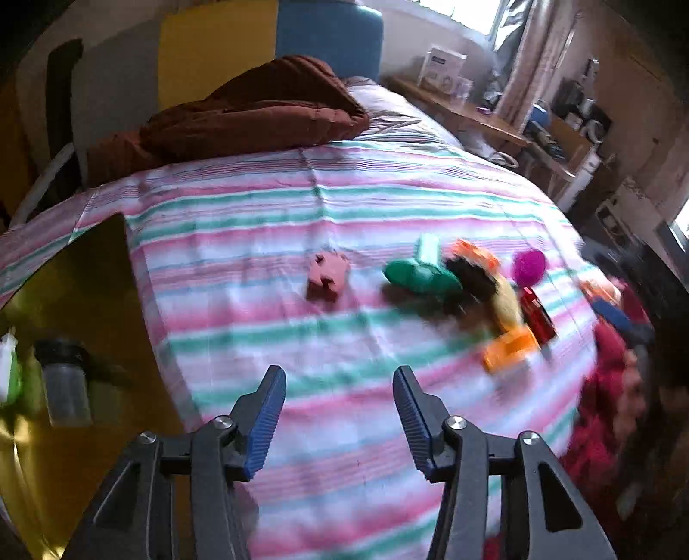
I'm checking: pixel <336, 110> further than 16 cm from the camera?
yes
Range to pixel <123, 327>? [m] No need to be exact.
0.18 m
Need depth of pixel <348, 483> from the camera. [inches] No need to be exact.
6 in
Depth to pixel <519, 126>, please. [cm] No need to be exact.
104 cm
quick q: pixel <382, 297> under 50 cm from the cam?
yes
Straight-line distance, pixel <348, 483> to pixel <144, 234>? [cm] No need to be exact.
31 cm
